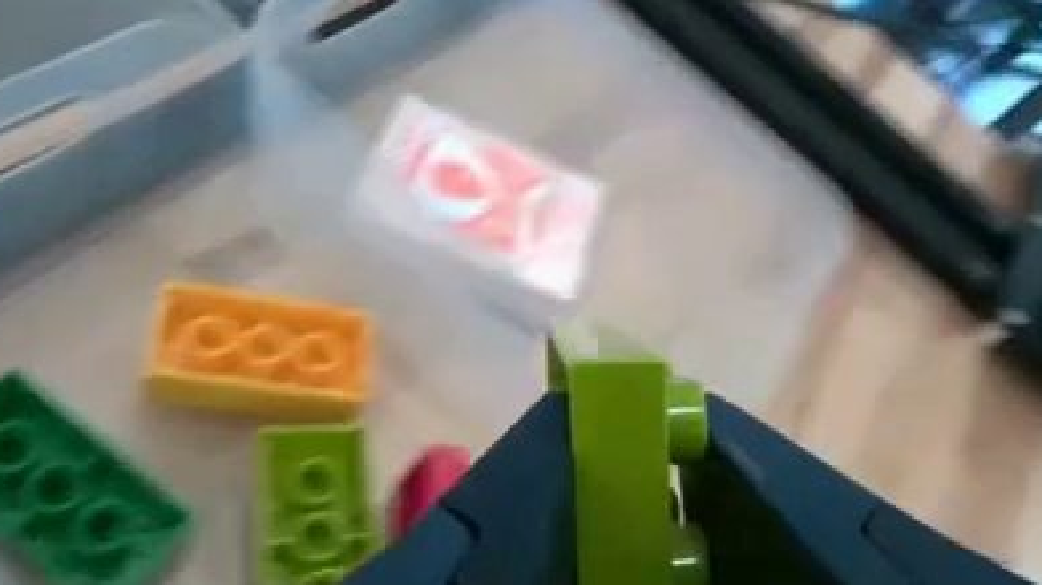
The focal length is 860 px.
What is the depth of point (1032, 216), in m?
0.51
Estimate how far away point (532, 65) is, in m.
0.43
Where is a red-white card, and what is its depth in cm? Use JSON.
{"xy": [477, 198], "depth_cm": 33.5}
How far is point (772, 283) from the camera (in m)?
0.42
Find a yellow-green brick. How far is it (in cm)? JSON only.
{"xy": [618, 501], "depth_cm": 8.6}
